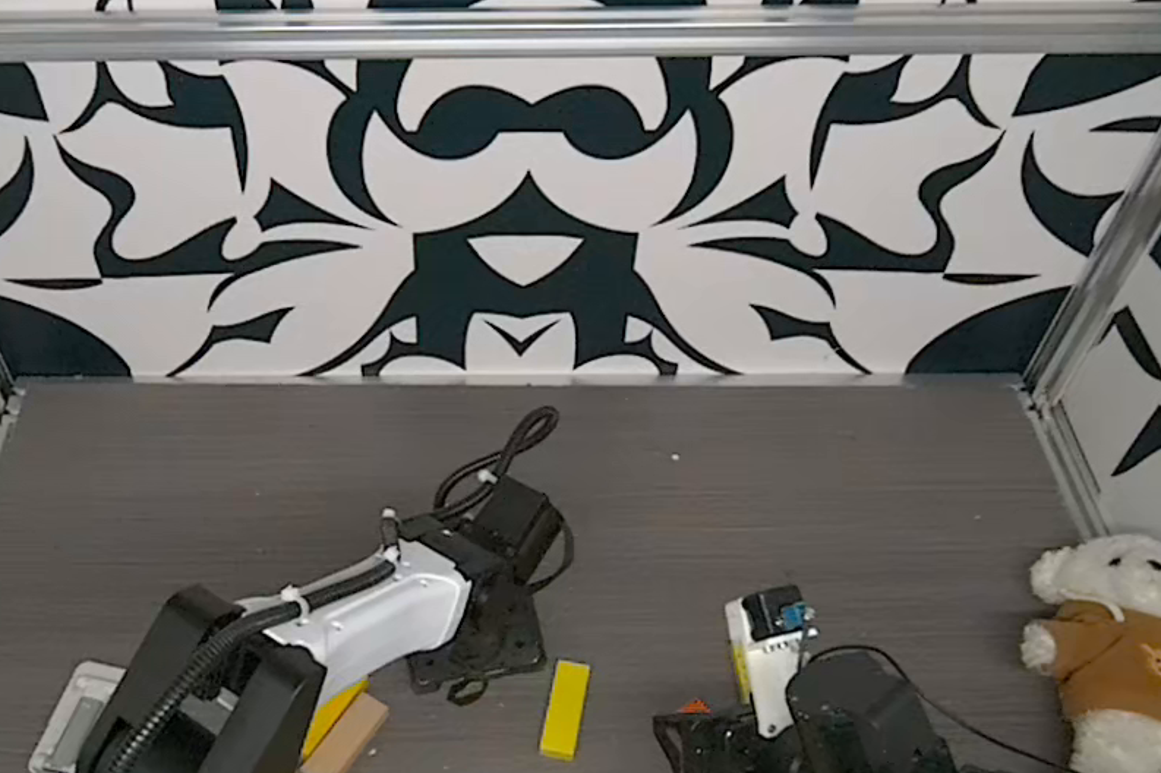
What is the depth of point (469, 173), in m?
1.077
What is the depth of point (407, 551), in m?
0.715
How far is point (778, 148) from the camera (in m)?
1.060
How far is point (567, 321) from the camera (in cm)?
122.3
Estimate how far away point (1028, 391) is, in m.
1.273
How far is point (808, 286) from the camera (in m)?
1.188
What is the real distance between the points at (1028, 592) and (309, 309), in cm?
77.3
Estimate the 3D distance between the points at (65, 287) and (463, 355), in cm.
43.8
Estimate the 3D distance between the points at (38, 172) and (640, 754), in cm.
78.2
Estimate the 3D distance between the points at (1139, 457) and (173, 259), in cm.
100.7
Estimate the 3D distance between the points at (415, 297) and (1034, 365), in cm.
70.9
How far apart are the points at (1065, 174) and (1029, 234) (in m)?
0.081
